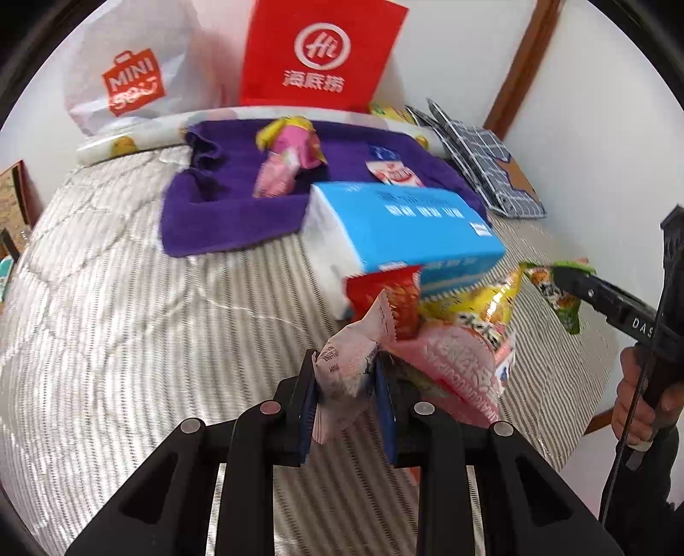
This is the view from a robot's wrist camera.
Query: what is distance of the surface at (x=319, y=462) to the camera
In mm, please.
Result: about 121 mm
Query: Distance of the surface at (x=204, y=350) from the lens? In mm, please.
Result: about 141 mm
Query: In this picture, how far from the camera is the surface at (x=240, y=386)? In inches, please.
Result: about 5.3 in
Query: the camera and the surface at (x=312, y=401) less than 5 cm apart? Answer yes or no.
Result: no
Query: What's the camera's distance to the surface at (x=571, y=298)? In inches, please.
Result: about 6.6 in
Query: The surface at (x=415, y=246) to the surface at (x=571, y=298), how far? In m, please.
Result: about 0.156 m
